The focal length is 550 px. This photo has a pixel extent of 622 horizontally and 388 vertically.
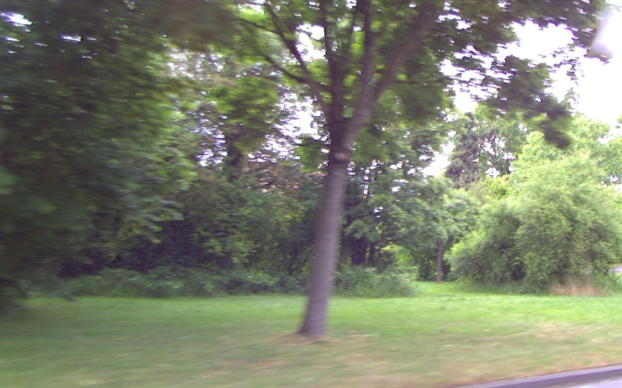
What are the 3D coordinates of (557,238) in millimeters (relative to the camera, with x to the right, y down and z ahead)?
(9274, 1591, 19748)

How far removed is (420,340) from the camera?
7679 millimetres

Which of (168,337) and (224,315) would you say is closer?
(168,337)

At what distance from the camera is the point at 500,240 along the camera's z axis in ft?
75.6

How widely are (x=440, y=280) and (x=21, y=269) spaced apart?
21873 mm

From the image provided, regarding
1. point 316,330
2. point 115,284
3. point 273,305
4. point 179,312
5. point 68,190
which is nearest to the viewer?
point 316,330

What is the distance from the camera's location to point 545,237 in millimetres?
19507

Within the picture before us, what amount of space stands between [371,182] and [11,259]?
1070cm

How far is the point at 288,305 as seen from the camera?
517 inches

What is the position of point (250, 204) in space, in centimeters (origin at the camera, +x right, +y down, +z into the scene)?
(-197, 34, 1868)

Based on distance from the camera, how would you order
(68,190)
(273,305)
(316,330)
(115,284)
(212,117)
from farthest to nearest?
(212,117)
(115,284)
(273,305)
(68,190)
(316,330)

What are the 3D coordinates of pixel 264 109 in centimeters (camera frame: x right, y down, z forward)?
(-85, -154, 1083)

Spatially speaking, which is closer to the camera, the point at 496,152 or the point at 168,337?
the point at 168,337

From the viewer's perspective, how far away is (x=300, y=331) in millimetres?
7821

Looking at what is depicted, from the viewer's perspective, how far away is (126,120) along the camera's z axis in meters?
11.9

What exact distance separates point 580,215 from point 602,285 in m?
4.06

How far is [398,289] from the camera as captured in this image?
18.3 m

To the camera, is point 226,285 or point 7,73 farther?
point 226,285

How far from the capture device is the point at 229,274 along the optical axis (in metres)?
18.9

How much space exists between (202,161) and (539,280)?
13.3 m

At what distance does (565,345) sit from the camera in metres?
6.92

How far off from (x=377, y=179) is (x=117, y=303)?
876 centimetres

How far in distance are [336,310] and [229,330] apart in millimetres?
3855
